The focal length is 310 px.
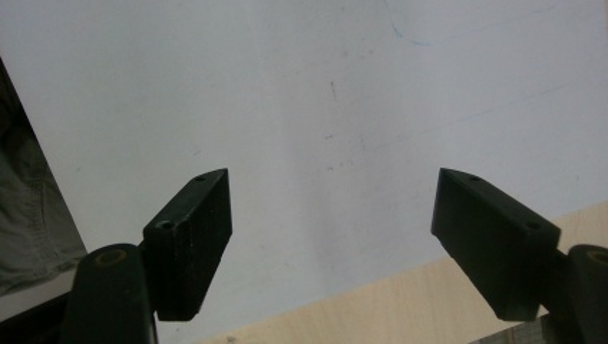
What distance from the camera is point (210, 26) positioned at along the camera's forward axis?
245mm

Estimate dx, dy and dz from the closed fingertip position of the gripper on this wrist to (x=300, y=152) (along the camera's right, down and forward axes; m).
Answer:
(-0.011, -0.023, 0.153)

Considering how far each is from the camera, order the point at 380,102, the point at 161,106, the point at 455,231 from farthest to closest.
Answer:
the point at 380,102 → the point at 161,106 → the point at 455,231

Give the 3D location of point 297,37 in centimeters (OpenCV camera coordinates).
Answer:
(-0.5, -10.9, 25.4)

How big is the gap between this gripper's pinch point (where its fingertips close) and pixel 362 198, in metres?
0.171

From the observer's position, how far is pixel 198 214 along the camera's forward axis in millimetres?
78

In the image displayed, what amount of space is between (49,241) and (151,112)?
24.5cm

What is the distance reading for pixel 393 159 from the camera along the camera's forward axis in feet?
0.907

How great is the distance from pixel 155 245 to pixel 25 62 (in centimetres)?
26.1

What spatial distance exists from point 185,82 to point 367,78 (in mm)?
150

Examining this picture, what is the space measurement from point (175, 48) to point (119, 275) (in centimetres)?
22.7

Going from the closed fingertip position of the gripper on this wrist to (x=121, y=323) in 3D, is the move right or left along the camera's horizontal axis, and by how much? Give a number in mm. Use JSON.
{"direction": "left", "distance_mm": 38}

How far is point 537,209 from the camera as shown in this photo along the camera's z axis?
11.80 inches

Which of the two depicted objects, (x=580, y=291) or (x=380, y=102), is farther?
(x=380, y=102)

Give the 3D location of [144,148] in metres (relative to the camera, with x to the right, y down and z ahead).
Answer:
(-0.129, -0.019, 0.251)

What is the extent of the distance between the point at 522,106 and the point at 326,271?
235mm

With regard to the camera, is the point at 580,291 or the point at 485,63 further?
the point at 485,63

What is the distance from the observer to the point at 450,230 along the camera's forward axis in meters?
0.095

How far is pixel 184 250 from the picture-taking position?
72mm

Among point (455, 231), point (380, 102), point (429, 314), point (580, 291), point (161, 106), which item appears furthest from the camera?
point (429, 314)

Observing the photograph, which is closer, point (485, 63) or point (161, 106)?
point (161, 106)

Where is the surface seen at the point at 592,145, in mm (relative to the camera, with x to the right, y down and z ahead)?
(279, -25, 298)

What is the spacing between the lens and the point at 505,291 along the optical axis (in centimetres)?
7.2

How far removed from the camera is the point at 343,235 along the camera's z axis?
0.917ft

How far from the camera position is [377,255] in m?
0.286

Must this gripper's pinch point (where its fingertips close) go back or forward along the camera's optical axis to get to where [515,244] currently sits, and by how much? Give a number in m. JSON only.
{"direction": "back", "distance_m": 0.044}

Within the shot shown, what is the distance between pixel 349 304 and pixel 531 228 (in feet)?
0.864
